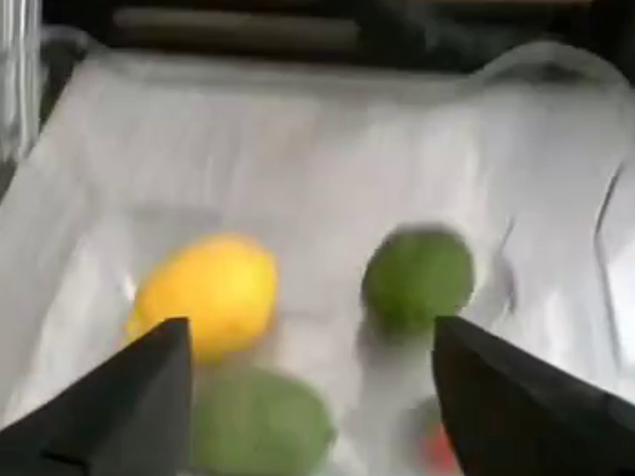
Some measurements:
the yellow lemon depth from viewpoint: 0.236 m
